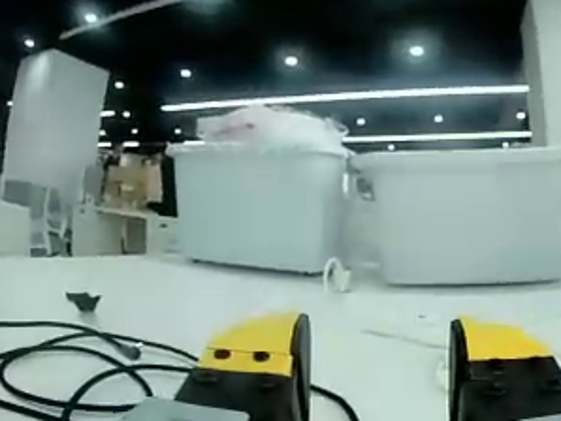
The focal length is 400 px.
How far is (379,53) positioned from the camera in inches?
172.19

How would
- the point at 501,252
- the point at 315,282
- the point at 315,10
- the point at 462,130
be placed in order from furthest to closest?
the point at 462,130 > the point at 315,10 > the point at 315,282 > the point at 501,252

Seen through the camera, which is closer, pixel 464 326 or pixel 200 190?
pixel 464 326

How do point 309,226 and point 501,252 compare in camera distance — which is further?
point 309,226

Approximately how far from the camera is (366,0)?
132.82 inches

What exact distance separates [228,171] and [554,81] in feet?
8.221

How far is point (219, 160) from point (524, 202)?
24.68 inches

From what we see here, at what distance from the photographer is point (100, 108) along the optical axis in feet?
16.900

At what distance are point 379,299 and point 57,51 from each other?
5.504 meters

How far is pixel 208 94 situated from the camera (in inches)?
227.26

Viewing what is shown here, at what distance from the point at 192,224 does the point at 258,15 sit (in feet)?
11.894

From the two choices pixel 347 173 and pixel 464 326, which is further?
pixel 347 173

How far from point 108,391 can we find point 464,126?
18.020 feet

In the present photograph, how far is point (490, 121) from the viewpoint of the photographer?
4737 millimetres

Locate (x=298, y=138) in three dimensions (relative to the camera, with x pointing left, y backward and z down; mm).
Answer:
(-39, -867, -158)

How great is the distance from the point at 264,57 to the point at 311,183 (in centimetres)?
451.6

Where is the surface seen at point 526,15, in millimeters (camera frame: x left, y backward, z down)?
(-1977, -2525, -1574)

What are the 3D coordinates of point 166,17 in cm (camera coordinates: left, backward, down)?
(143.0, -410.7, -209.2)

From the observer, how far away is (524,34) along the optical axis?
269.5 cm

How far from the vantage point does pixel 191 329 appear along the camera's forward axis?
1.389ft

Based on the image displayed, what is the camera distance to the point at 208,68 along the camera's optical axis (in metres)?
5.380

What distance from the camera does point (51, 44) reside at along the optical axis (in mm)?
4547

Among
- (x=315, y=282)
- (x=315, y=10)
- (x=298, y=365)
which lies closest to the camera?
(x=298, y=365)
